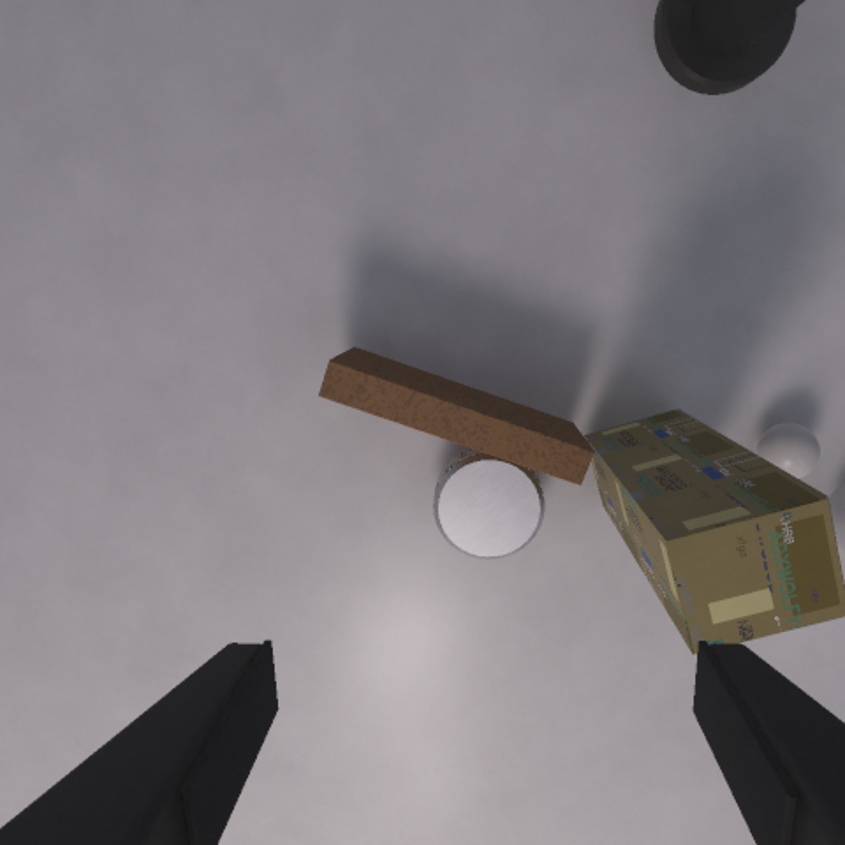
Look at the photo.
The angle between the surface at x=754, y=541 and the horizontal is 0°.
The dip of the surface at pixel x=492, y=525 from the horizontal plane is 0°.
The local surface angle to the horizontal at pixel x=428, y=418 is 0°.
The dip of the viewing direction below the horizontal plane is 77°.
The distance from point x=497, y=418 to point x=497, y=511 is 10.1 cm.
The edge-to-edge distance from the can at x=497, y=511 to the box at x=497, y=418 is 1.1 cm.
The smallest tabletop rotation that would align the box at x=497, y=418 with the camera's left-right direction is 18°.
